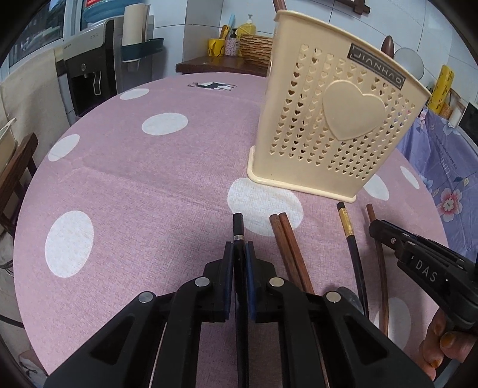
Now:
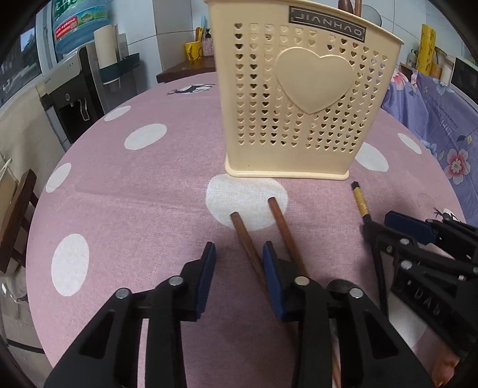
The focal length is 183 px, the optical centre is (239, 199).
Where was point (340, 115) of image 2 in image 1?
[363, 146]
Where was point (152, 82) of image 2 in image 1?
[170, 71]
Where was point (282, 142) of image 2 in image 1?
[308, 160]
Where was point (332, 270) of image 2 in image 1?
[336, 281]
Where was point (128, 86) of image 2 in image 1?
[145, 69]
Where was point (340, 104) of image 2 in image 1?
[366, 137]
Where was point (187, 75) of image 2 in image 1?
[208, 70]
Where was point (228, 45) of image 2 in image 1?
[289, 62]
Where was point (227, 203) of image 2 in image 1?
[248, 206]
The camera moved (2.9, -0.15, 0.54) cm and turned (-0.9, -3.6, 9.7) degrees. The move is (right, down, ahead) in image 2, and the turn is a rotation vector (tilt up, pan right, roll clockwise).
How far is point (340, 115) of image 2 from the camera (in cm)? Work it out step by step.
Same point in image 1: (363, 146)
Lens distortion: too large to triangulate
Depth by eye ≈ 11.5 cm
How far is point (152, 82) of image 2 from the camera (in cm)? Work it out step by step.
Same point in image 1: (170, 71)
Lens distortion: too large to triangulate
Depth by eye ≈ 63.3 cm
